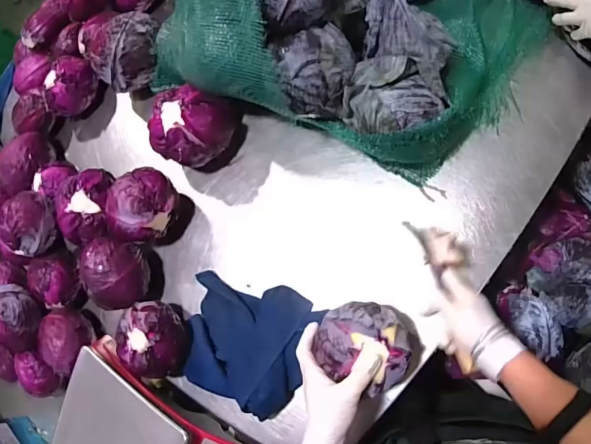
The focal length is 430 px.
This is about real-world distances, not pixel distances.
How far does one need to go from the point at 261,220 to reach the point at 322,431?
321 millimetres

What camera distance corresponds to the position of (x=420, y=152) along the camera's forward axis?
1.713 ft

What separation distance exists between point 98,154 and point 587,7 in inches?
34.59

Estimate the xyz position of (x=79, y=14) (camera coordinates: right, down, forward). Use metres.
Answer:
(-0.466, -0.430, 0.752)

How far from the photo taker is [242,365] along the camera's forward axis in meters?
0.562

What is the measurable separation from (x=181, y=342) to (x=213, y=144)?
288 millimetres

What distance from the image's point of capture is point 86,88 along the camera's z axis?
2.489 feet

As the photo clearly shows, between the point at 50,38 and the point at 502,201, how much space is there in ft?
3.141

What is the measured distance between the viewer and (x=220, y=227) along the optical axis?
65.6 cm

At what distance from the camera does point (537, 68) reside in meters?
0.566

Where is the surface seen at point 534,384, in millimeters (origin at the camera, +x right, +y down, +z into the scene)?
(239, 166, 366)

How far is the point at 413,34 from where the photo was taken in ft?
1.683

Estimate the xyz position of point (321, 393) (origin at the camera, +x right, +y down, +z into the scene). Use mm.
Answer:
(26, 190, 454)

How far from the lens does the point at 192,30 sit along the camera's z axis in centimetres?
54.1

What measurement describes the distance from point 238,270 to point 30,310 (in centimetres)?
37.6

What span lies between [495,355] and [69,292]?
0.663 m

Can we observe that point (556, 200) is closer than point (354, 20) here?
No

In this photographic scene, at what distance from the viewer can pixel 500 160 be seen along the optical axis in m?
0.549

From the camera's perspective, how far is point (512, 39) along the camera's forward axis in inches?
22.16
